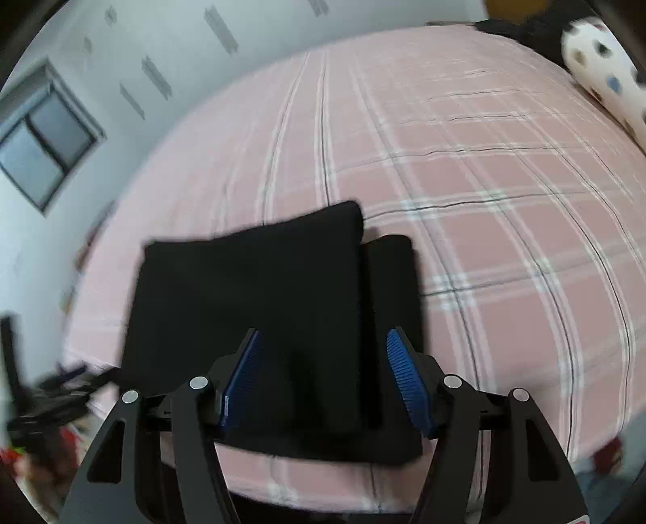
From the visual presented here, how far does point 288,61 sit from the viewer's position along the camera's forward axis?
938 mm

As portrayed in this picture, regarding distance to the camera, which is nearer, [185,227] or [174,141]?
[185,227]

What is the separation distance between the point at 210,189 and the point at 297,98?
32.4 cm

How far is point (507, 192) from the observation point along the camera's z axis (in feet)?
0.63

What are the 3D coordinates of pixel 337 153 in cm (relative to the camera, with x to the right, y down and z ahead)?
(1.7, -16.2, 31.0)

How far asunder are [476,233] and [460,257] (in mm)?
30

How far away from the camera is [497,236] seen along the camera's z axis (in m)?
0.18

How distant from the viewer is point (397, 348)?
0.10 metres

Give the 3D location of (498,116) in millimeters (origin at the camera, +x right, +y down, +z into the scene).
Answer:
(259, -232, 247)

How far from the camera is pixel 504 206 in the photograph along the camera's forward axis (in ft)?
0.61

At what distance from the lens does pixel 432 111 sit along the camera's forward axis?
0.29 metres

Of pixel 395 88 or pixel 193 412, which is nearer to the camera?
pixel 193 412

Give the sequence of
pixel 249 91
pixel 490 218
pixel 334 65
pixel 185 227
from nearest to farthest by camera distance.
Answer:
pixel 490 218
pixel 185 227
pixel 334 65
pixel 249 91

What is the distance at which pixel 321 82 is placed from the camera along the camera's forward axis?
51.3cm

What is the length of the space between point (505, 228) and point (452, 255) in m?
0.06

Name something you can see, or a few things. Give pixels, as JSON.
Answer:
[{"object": "window", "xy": [44, 141]}, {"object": "pants", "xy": [266, 315]}]

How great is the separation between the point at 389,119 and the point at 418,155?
4.38 inches

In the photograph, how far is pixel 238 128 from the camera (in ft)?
1.73
